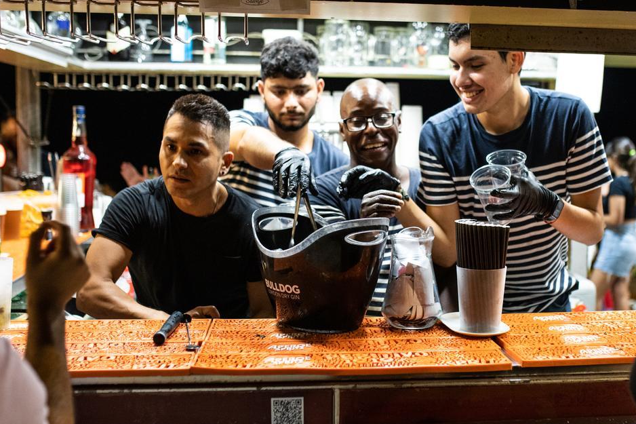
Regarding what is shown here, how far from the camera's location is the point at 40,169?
4.54 m

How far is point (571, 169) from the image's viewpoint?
198 centimetres

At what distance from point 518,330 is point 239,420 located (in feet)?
2.27

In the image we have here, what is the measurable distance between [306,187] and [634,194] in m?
3.90

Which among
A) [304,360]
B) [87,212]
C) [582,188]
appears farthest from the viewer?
[87,212]

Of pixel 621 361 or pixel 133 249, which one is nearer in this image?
pixel 621 361

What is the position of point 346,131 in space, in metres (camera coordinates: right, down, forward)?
(0.10, -0.26, 2.08)

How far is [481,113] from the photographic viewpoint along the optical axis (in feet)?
6.81

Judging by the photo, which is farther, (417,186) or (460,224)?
(417,186)

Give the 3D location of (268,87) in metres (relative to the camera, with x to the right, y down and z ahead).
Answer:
(-0.19, -0.49, 2.49)

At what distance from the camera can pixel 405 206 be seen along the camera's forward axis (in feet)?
6.29

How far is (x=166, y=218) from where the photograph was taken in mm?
2038

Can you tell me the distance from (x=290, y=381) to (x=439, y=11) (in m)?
0.90

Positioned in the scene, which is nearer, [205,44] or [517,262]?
[517,262]

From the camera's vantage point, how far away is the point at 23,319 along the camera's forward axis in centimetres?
166

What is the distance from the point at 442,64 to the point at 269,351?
3.14m

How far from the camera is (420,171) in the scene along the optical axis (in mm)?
2212

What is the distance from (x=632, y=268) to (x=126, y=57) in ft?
13.7

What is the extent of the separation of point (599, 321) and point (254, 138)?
1.27 metres

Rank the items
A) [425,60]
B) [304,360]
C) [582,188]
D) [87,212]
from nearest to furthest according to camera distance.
[304,360] < [582,188] < [87,212] < [425,60]

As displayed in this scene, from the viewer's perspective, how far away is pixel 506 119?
6.69 ft

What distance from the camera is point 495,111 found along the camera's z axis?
2037 mm

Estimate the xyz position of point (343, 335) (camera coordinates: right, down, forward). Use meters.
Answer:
(0.06, 0.29, 1.46)
